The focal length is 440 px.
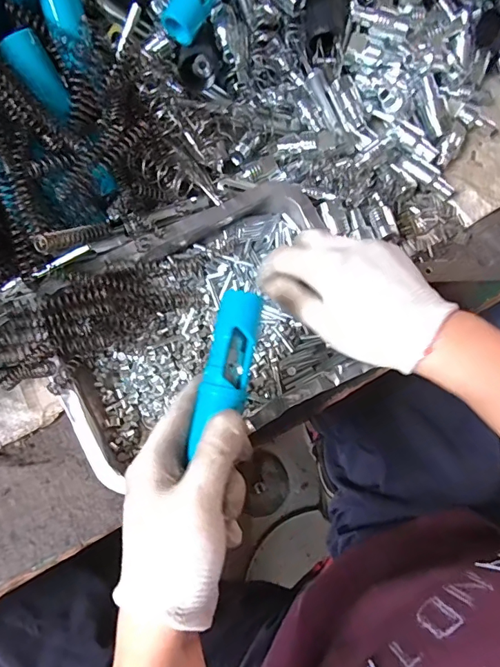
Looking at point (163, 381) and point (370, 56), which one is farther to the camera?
point (370, 56)

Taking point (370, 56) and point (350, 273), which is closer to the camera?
point (350, 273)

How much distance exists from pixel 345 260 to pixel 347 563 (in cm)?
28.9

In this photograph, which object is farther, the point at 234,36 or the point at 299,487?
the point at 299,487

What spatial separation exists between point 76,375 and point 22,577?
0.156 m

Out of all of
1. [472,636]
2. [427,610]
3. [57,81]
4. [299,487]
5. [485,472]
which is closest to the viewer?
[472,636]

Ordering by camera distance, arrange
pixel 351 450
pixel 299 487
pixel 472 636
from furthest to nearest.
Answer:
pixel 299 487, pixel 351 450, pixel 472 636

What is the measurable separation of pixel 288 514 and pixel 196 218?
0.679 m

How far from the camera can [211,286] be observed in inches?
14.79

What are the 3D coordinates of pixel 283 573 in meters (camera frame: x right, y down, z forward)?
(0.062, 0.459, 0.825)

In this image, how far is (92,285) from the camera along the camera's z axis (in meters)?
0.343

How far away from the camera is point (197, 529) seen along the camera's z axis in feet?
0.721

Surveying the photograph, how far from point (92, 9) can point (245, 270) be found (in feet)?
0.842

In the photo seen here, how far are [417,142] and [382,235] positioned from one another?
0.099 m

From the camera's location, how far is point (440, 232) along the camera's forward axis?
418 mm

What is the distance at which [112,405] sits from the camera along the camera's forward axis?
344mm

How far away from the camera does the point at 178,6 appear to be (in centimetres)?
35.2

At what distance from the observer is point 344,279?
30.4 centimetres

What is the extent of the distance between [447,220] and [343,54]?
0.182m

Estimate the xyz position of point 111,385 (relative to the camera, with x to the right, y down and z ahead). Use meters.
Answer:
(-0.113, 0.043, 0.350)

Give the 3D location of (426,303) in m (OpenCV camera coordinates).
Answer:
(0.117, -0.020, 0.300)

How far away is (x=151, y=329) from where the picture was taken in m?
0.367

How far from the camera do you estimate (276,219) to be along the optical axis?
402 millimetres
